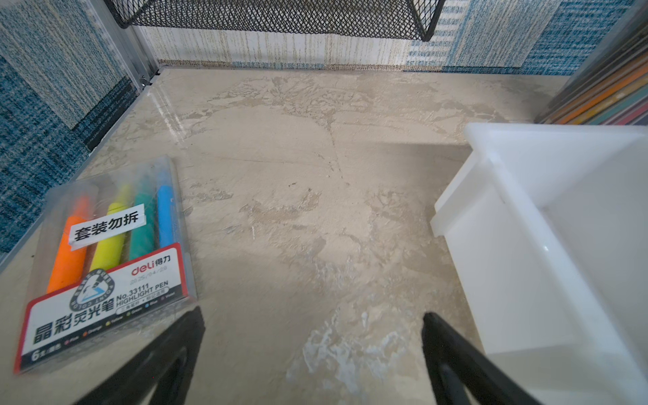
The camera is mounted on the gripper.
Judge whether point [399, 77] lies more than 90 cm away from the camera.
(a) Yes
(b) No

(b) No

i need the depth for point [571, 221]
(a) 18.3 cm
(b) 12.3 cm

(a) 18.3 cm

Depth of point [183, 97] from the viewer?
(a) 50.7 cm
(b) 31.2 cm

(b) 31.2 cm

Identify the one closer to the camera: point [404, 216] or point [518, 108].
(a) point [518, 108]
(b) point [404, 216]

(b) point [404, 216]

